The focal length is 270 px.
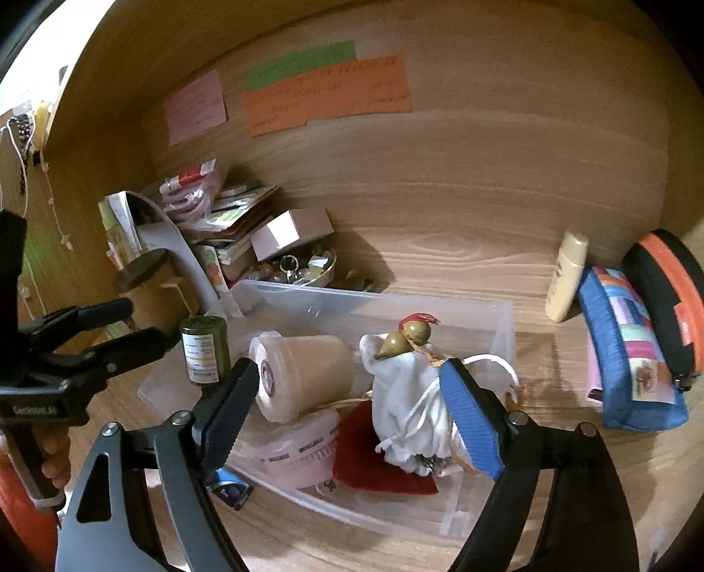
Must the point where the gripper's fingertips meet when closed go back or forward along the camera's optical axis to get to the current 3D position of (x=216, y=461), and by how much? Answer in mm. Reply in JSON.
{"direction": "back", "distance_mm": 65}

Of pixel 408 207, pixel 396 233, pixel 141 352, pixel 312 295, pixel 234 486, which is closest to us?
pixel 141 352

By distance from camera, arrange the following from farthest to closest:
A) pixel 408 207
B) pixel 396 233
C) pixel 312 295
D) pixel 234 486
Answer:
pixel 396 233 → pixel 408 207 → pixel 312 295 → pixel 234 486

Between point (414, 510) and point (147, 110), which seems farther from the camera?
point (147, 110)

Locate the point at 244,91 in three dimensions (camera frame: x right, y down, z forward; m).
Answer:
(-0.130, -0.255, 0.256)

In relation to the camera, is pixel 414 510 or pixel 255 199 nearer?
pixel 414 510

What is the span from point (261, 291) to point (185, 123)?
0.312 meters

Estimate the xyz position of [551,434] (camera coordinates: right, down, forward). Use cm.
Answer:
(6.7, 4.7, 6.2)

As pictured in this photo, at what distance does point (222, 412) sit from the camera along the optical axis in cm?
7.5

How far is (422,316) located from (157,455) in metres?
0.161

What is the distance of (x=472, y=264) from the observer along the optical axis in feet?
0.968

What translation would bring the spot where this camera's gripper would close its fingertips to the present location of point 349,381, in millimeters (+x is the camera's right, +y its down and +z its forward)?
(1, 30, 68)

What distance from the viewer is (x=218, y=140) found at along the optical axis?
0.313 metres

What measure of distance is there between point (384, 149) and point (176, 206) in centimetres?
25.9

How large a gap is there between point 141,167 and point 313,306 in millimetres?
443

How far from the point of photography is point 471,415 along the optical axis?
80 mm

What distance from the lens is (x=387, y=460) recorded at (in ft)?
0.458

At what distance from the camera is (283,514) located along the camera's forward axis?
5.72 inches

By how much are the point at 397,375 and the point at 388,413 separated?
2.3 cm

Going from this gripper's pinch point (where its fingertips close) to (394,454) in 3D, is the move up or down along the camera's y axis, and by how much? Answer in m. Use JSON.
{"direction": "down", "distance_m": 0.056}

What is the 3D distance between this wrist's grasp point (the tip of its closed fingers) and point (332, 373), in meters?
0.062

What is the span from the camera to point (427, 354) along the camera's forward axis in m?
0.152

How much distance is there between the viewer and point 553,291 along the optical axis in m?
0.236

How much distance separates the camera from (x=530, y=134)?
186 mm

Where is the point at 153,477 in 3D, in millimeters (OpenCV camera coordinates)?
(-184, 175, 163)

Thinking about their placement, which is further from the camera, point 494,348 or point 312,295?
point 312,295

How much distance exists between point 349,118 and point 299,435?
11.46 inches
